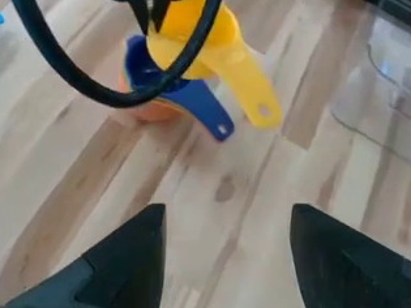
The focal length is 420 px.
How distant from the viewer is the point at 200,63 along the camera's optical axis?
31.6 centimetres

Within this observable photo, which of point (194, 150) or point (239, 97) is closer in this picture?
point (239, 97)

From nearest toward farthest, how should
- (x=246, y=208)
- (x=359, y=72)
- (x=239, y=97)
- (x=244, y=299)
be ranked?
(x=239, y=97) < (x=244, y=299) < (x=246, y=208) < (x=359, y=72)

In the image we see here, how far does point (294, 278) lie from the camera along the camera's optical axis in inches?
17.37

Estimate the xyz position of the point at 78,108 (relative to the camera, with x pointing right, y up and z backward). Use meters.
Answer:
(-0.140, 0.050, -0.463)

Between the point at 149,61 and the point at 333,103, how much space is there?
0.820 ft

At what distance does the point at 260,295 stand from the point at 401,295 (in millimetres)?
382

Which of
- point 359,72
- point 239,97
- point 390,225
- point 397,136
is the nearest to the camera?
point 239,97

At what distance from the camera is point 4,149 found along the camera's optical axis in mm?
423

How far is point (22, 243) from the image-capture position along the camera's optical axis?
389 mm

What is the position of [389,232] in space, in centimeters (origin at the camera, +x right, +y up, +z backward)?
(21.3, -9.2, -49.4)

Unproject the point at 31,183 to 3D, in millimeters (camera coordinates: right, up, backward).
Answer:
(-172, -29, -415)

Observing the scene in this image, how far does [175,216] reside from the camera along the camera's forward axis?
1.439ft

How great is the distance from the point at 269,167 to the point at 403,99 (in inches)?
9.52

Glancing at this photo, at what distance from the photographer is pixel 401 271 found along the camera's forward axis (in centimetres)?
7.1

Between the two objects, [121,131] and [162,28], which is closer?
[162,28]

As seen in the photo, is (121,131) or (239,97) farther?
(121,131)

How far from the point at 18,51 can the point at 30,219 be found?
20.0cm

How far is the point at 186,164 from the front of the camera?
0.468 meters

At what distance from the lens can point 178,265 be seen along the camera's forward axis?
417 millimetres

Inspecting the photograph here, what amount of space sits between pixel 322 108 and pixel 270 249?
0.206 meters

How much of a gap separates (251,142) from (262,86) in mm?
196

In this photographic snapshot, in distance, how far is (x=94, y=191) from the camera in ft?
1.405
